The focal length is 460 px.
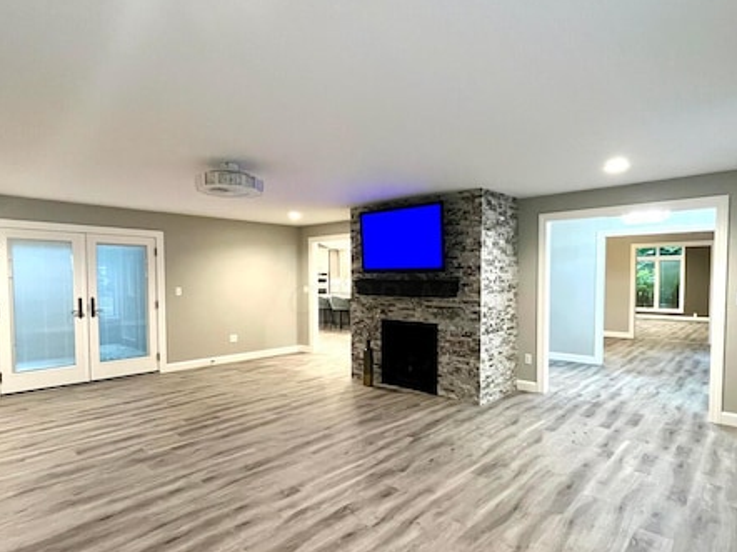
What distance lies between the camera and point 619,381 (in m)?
6.13

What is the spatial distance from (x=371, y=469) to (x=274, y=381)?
3352mm

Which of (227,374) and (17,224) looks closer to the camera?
(17,224)

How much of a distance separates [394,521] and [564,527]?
1001 millimetres

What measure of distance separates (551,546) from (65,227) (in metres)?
6.65

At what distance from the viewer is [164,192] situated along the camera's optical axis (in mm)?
5625

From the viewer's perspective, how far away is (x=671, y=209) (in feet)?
15.4

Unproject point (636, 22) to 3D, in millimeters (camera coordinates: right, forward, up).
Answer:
(1074, 1832, 1008)

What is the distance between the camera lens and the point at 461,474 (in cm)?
331

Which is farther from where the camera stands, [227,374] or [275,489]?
[227,374]

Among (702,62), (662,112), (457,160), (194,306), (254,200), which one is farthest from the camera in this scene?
(194,306)

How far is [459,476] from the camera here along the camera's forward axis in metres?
3.29

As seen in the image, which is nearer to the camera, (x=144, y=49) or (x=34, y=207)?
(x=144, y=49)

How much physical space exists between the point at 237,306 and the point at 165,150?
15.0 ft

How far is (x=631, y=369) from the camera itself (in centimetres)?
685

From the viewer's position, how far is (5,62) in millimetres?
2319

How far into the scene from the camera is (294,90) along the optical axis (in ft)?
8.49

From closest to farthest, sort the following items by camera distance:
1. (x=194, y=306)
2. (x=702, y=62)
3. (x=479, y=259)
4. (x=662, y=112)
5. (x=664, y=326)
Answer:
1. (x=702, y=62)
2. (x=662, y=112)
3. (x=479, y=259)
4. (x=194, y=306)
5. (x=664, y=326)

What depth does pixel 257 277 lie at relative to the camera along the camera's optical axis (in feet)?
27.4

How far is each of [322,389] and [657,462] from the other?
3844 mm

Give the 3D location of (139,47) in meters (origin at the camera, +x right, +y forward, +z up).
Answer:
(-1.00, 2.15, 1.00)

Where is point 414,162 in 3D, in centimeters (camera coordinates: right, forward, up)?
(42, 410, 99)

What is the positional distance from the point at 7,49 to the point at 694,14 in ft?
9.47
